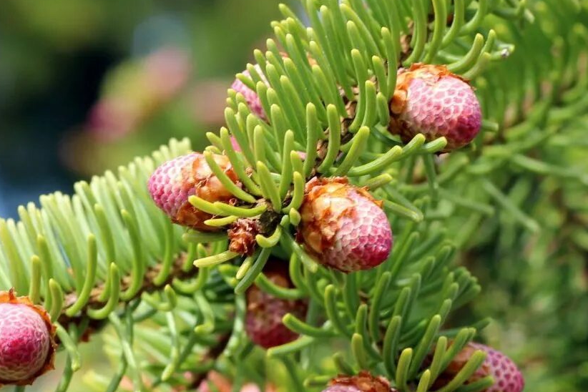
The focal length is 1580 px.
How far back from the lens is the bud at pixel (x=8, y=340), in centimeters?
21.8 centimeters.
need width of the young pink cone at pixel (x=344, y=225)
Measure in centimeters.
1.1 centimeters.
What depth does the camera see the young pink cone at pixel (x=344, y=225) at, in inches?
8.3 inches.
